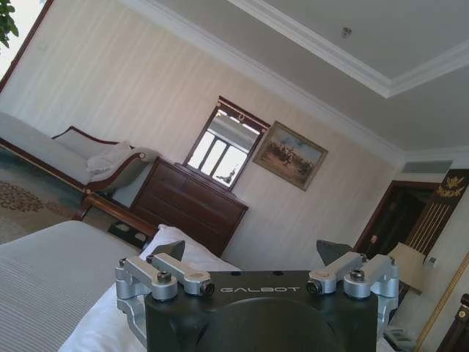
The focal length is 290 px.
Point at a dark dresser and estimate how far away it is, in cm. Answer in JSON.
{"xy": [174, 197], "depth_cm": 319.6}
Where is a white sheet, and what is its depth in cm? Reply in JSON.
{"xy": [103, 331], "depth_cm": 68.4}
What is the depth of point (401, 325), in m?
2.496
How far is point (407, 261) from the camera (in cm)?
245.0
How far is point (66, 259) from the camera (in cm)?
118.4
